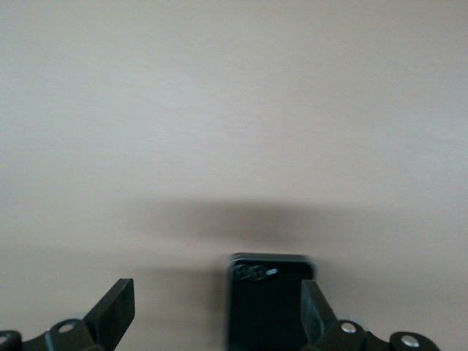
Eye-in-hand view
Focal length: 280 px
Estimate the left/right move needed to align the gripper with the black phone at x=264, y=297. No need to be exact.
0.03 m right.
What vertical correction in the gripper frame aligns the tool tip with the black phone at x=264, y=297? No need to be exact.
0.04 m down.
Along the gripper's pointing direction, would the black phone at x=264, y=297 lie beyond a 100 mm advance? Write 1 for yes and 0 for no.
0
